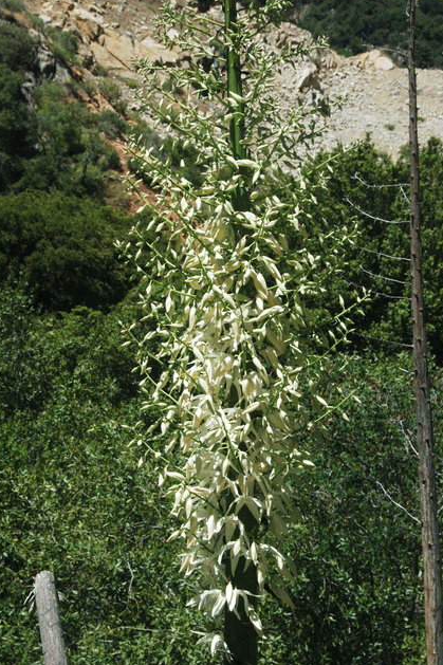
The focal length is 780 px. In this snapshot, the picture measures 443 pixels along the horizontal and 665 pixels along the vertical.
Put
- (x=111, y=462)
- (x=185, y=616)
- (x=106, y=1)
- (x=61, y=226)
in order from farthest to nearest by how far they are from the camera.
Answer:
(x=106, y=1)
(x=61, y=226)
(x=111, y=462)
(x=185, y=616)

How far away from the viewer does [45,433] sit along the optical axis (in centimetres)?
970

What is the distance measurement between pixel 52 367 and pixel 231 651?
1021 cm

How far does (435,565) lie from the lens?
407 centimetres

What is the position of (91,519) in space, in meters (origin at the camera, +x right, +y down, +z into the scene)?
(-1.16, 1.67, 7.03)

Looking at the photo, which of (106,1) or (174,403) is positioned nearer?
(174,403)

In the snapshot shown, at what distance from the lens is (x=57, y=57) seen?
3531 centimetres

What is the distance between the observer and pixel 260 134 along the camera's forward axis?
3194 mm

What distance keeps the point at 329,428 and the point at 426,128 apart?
4674 cm

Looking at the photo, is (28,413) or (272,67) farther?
(28,413)

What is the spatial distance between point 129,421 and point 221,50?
696cm

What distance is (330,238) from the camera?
11.1 feet

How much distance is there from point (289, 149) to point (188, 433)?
120 cm

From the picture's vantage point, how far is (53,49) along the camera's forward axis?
35.5 m

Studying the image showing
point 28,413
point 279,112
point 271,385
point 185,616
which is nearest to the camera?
point 271,385

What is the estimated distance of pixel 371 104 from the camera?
56356mm

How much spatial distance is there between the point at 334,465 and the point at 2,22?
3272 centimetres

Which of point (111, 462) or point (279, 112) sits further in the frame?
point (111, 462)

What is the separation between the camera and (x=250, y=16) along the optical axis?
10.8ft

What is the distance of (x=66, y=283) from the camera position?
67.0 ft

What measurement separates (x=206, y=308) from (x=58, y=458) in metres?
6.55

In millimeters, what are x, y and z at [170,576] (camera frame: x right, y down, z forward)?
(-396, 1905, 6142)

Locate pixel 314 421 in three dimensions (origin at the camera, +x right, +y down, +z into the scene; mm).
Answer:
(359, 342, 3007)
